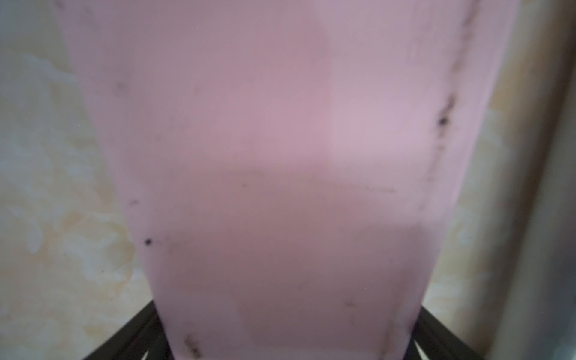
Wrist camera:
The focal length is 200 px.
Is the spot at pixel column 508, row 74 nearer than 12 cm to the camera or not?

Yes

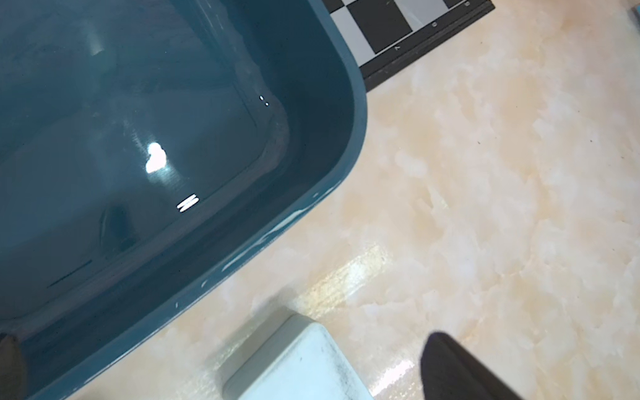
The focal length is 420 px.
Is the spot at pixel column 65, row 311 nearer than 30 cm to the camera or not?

Yes

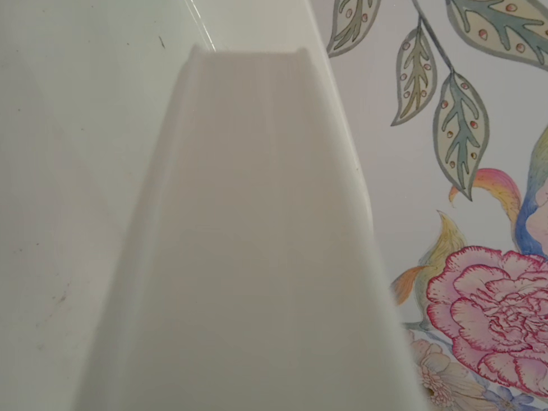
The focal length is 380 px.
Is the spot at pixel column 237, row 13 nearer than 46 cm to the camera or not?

Yes

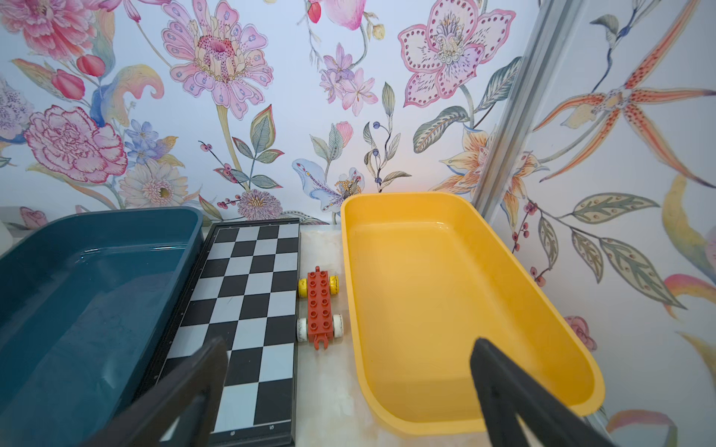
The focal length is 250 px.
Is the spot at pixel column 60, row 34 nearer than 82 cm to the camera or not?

Yes

